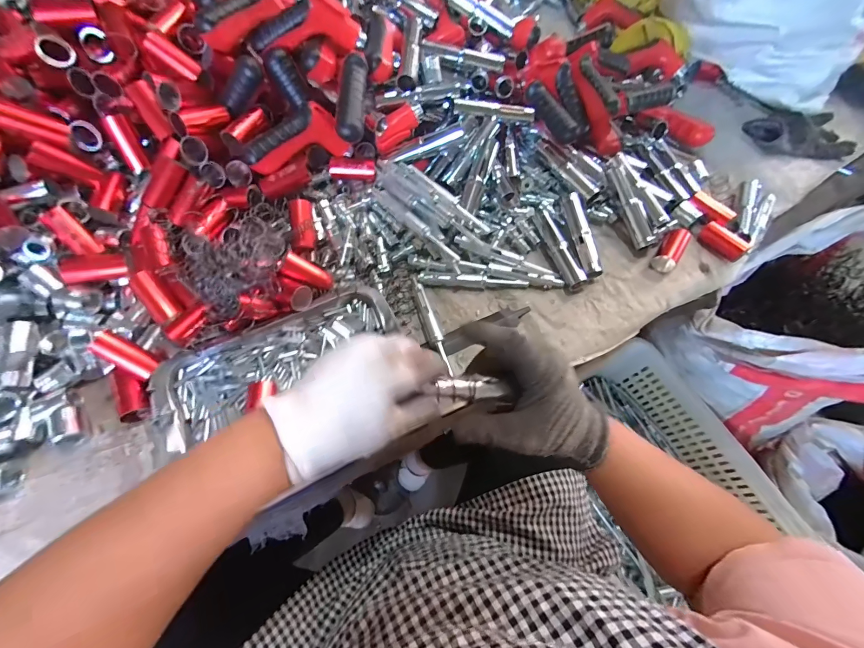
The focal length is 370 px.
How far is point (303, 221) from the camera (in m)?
0.468
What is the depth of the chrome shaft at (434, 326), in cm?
45.4
